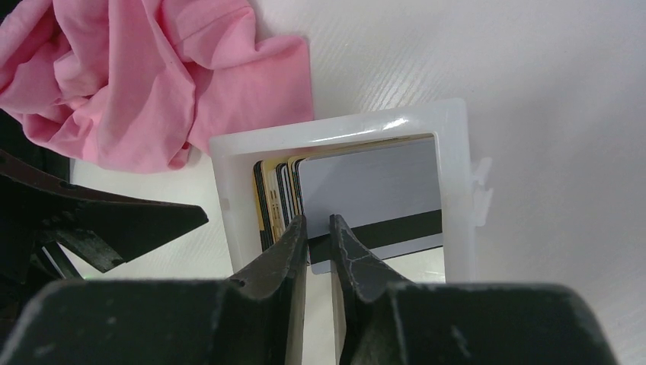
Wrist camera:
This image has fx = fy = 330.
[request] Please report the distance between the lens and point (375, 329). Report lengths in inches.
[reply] 1.7 in
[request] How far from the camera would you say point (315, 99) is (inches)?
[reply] 8.6 in
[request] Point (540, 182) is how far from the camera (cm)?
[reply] 16.5 cm
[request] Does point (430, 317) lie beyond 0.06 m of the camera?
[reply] no
